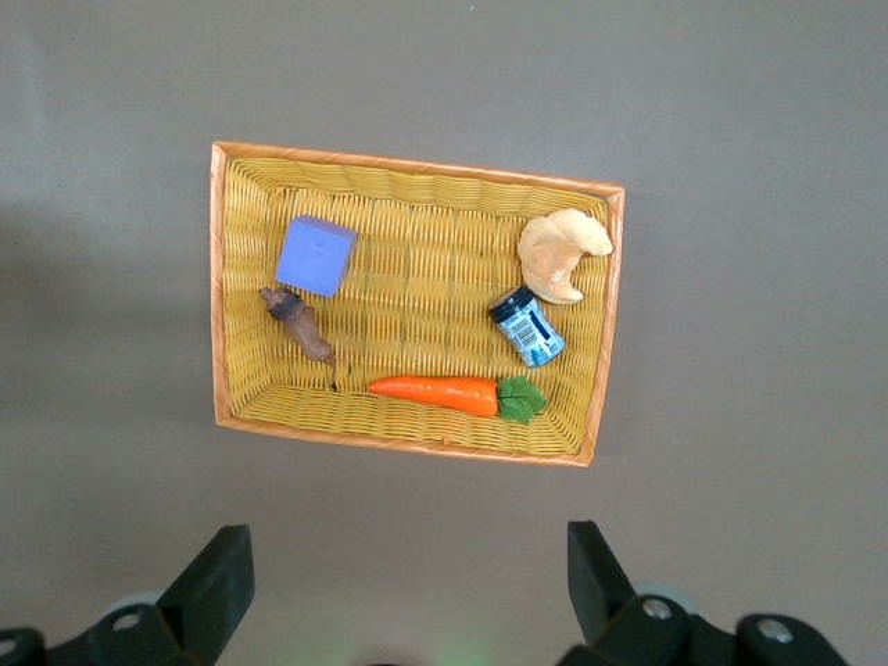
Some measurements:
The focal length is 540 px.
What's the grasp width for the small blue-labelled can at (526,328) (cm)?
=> 4.3 centimetres
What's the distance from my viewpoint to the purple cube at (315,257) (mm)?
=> 507 millimetres
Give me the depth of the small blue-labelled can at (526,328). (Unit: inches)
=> 21.1 inches
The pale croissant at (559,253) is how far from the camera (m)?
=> 0.516 metres
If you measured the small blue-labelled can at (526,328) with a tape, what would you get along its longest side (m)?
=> 0.078 metres
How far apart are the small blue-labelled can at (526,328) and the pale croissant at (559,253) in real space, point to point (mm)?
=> 80 millimetres
